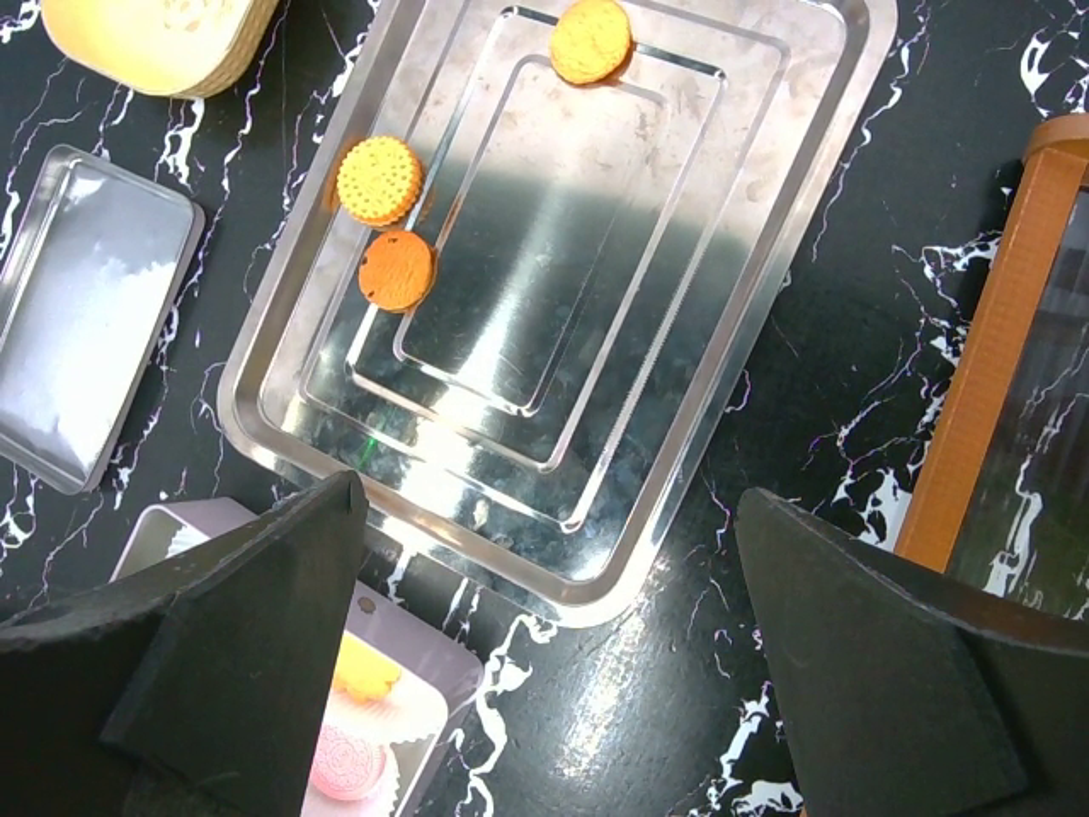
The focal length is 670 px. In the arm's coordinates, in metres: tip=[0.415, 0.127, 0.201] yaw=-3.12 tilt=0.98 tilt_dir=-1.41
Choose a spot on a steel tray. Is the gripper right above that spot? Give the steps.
Steel tray: pixel (562, 290)
Going straight down, the gripper lands at: (630, 488)
Offset right in the picture ≈ -0.033 m
Offset up in the picture ≈ 0.102 m
Picture right, in the arm's axes = (cos(yaw), sin(yaw)) = (cos(-3.12), sin(-3.12)) = (-1.000, -0.022)
Picture up, in the arm's axes = (-sin(yaw), cos(yaw)) = (0.022, -1.000)
Move = offset right * picture right + offset up * picture up = -0.033 * (-1.000, -0.022) + 0.102 * (0.022, -1.000) = (0.035, -0.101) m
New position = tip + move = (0.415, 0.127) + (0.035, -0.101) = (0.450, 0.026) m
Distance to move = sqrt(0.035^2 + (-0.101)^2) = 0.107 m
Lined up (within 0.02 m)? 0.107 >= 0.02, so no
